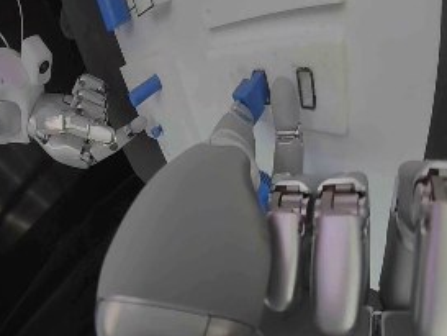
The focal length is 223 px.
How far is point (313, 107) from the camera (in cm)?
14.5
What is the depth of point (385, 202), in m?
0.154
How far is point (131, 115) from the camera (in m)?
0.435
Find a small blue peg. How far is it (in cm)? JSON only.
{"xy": [251, 92], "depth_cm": 14.3}
